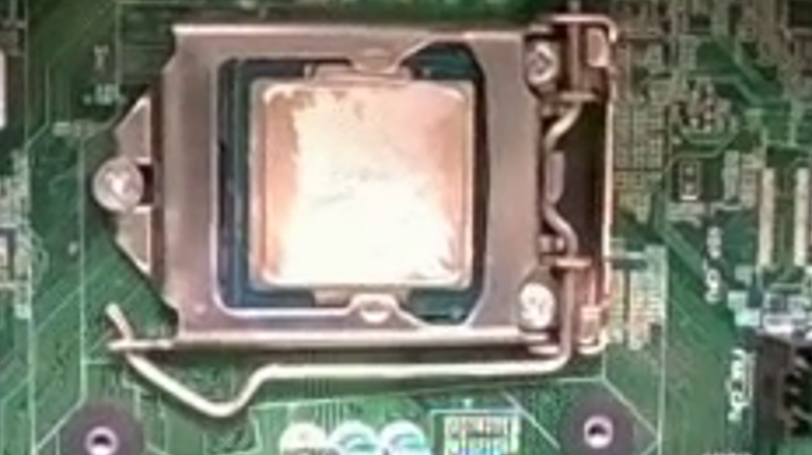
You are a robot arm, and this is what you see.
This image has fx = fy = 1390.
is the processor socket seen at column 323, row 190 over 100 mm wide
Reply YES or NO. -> NO
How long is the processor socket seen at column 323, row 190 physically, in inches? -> 2.9 in
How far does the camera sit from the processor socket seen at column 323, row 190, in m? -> 0.198 m
